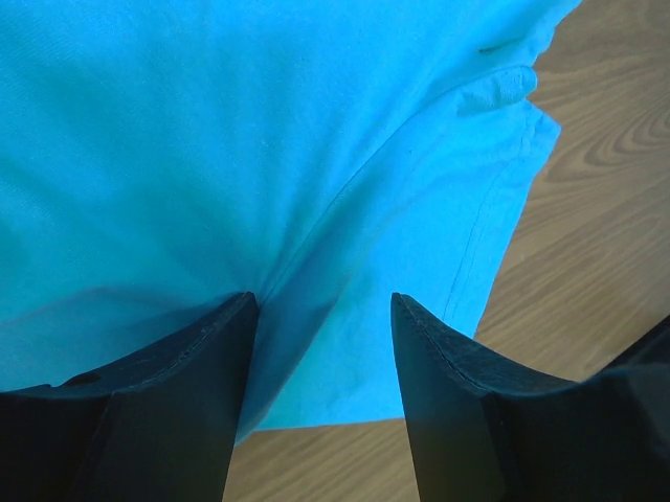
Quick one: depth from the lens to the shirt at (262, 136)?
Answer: Approximately 13.5 centimetres.
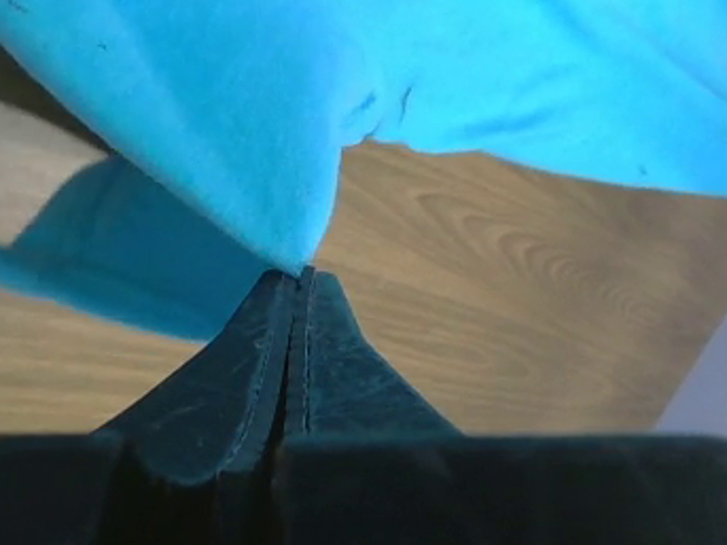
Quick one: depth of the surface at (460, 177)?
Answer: Approximately 41.7 centimetres.
